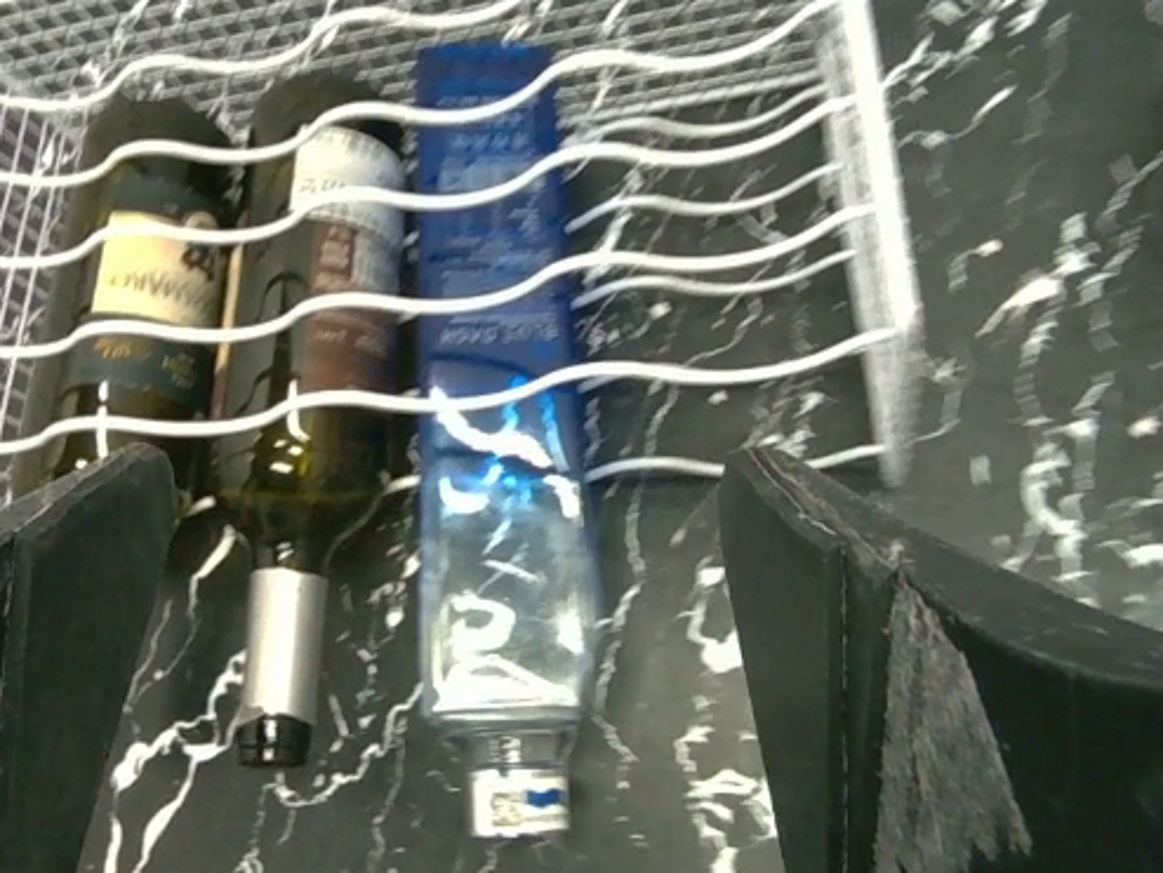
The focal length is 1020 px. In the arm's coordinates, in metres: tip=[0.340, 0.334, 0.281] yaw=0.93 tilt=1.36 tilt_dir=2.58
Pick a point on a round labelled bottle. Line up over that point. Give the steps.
Round labelled bottle: at (314, 478)
Going straight down, the gripper lands at: (706, 712)
Offset right in the picture: about -0.133 m
Offset up in the picture: about 0.084 m
Picture right, in the arm's axes = (cos(yaw), sin(yaw)) = (cos(0.93), sin(0.93)) = (0.598, 0.802)
Picture up, in the arm's axes = (-sin(yaw), cos(yaw)) = (-0.802, 0.598)
Move = offset right * picture right + offset up * picture up = -0.133 * (0.598, 0.802) + 0.084 * (-0.802, 0.598) = (-0.147, -0.056) m
Target = tip + move = (0.340, 0.334) + (-0.147, -0.056) = (0.193, 0.278) m
Distance to move = sqrt((-0.147)^2 + (-0.056)^2) = 0.157 m
Lined up already (within 0.02 m)? 0.157 >= 0.02, so no
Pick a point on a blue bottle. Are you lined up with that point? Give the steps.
Blue bottle: at (509, 615)
Going straight down, the gripper lands at: (706, 712)
Offset right in the picture: about -0.054 m
Offset up in the picture: about 0.025 m
Picture right, in the arm's axes = (cos(yaw), sin(yaw)) = (cos(0.93), sin(0.93)) = (0.598, 0.802)
Picture up, in the arm's axes = (-sin(yaw), cos(yaw)) = (-0.802, 0.598)
Move = offset right * picture right + offset up * picture up = -0.054 * (0.598, 0.802) + 0.025 * (-0.802, 0.598) = (-0.052, -0.028) m
Target = tip + move = (0.340, 0.334) + (-0.052, -0.028) = (0.288, 0.306) m
Distance to move = sqrt((-0.052)^2 + (-0.028)^2) = 0.059 m
Lined up (within 0.02 m)? 0.059 >= 0.02, so no
